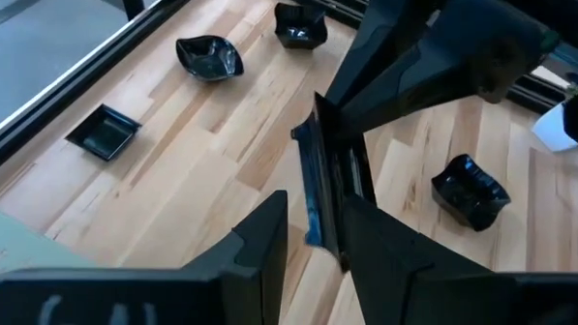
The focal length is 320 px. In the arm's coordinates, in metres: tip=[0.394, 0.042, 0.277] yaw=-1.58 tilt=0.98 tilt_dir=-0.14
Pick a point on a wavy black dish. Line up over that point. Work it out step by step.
Wavy black dish: at (469, 193)
Going straight down, the gripper lands at: (250, 318)
Offset right in the image ~ 0.271 m
Offset up in the image ~ 0.146 m
Image right, in the arm's axes = (cos(yaw), sin(yaw)) = (cos(-1.58), sin(-1.58)) = (-0.009, -1.000)
Image up, in the arm's axes = (-sin(yaw), cos(yaw)) = (1.000, -0.009)
Move = offset right * image right + offset up * image up = 0.271 * (-0.009, -1.000) + 0.146 * (1.000, -0.009) = (0.144, -0.272) m
Goal = tip + move = (0.394, 0.042) + (0.144, -0.272) = (0.538, -0.230) m
Distance to move = sqrt(0.144**2 + (-0.272)**2) = 0.308 m
Lined up already (within 0.02 m)? 0.308 >= 0.02, so no
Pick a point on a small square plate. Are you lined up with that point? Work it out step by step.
Small square plate: at (103, 135)
Going straight down, the gripper lands at: (250, 318)
Offset right in the image ~ -0.200 m
Offset up in the image ~ 0.192 m
Image right, in the arm's axes = (cos(yaw), sin(yaw)) = (cos(-1.58), sin(-1.58)) = (-0.009, -1.000)
Image up, in the arm's axes = (-sin(yaw), cos(yaw)) = (1.000, -0.009)
Move = offset right * image right + offset up * image up = -0.200 * (-0.009, -1.000) + 0.192 * (1.000, -0.009) = (0.194, 0.198) m
Goal = tip + move = (0.394, 0.042) + (0.194, 0.198) = (0.588, 0.240) m
Distance to move = sqrt(0.194**2 + 0.198**2) = 0.277 m
Lined up (within 0.02 m)? 0.277 >= 0.02, so no
